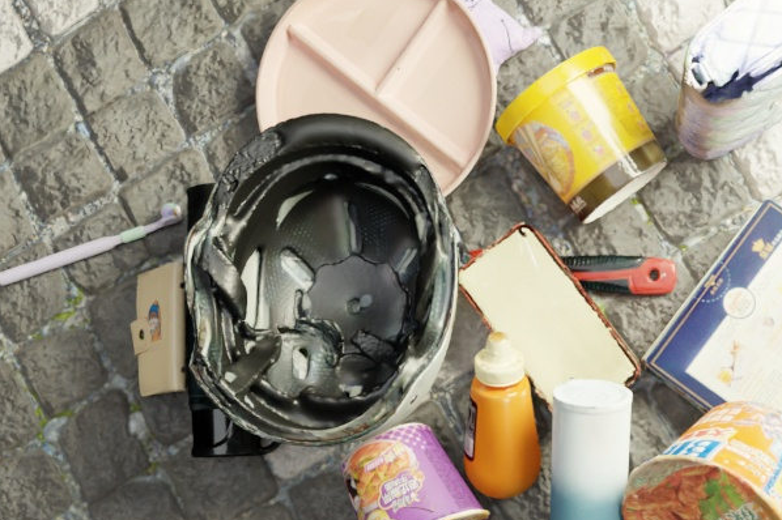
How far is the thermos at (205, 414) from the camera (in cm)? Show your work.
Opposite edges: (210, 183), (236, 456)
True size parallel to the image plane ~ 24.9 cm
Apparent size = sqrt((236 - 210)**2 + (456 - 183)**2) = 274 px
Focal length ~ 1200 px
Distance from the camera = focal length * true size / apparent size = 1200 * 24.9 / 274 = 109.1 cm
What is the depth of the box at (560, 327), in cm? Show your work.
Opposite edges: (510, 230), (628, 386)
True size parallel to the image plane ~ 16.8 cm
Apparent size = sqrt((628 - 510)**2 + (386 - 230)**2) = 196 px
Distance from the camera = focal length * true size / apparent size = 1200 * 16.8 / 196 = 102.9 cm
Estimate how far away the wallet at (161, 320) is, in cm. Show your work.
Opposite edges: (156, 267), (160, 394)
True size parallel to the image plane ~ 11.6 cm
Apparent size = sqrt((160 - 156)**2 + (394 - 267)**2) = 127 px
Distance from the camera = focal length * true size / apparent size = 1200 * 11.6 / 127 = 109.6 cm
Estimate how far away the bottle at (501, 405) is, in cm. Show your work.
Opposite edges: (502, 333), (501, 499)
True size parallel to the image plane ~ 14.0 cm
Apparent size = sqrt((502 - 501)**2 + (499 - 333)**2) = 166 px
Distance from the camera = focal length * true size / apparent size = 1200 * 14.0 / 166 = 101.2 cm
